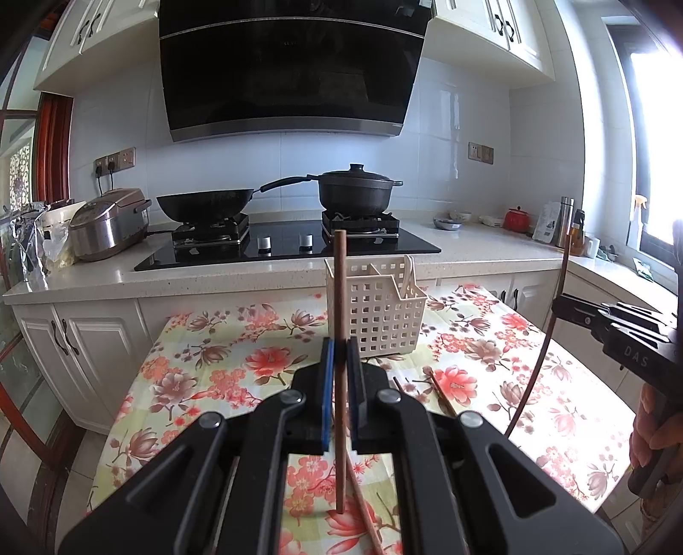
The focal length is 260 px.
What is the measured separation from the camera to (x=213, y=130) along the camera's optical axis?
2.547ft

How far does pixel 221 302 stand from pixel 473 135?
52.17 inches

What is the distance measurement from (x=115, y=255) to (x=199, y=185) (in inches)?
18.08

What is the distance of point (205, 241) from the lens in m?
0.676

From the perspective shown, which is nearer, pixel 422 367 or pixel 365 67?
pixel 422 367

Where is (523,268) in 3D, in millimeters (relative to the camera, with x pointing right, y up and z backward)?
(551, 38, -655)

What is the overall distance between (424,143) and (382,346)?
3.345 feet

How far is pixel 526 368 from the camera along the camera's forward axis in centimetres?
36.4

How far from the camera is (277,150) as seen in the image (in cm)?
94.8

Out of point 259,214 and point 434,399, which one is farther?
point 259,214

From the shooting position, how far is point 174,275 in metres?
0.491

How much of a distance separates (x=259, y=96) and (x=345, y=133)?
0.397 metres

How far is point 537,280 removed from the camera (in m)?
0.728

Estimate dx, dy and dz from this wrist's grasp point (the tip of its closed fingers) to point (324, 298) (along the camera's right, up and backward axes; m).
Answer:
(-0.034, -0.003, -0.441)

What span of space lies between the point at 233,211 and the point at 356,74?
63.4 cm

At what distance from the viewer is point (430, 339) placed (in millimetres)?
464

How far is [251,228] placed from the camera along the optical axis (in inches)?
34.69

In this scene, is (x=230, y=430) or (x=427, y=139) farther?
(x=427, y=139)

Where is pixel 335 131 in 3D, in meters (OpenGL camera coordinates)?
(-0.021, 0.612, -0.956)

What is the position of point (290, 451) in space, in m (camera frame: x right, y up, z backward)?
(-0.014, -0.047, -0.061)

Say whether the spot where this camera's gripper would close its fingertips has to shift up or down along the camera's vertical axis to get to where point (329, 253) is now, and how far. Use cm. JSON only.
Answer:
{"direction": "up", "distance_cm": 9.9}

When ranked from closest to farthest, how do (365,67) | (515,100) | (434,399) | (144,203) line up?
(434,399) → (365,67) → (144,203) → (515,100)

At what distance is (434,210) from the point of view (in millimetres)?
1177

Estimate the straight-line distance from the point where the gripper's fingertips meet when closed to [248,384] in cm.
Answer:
28.7

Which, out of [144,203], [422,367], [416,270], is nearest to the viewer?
[422,367]

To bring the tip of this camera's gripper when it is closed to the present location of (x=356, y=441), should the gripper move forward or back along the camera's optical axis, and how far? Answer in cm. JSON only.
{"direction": "back", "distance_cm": 7.0}

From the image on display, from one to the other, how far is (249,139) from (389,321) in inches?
36.35
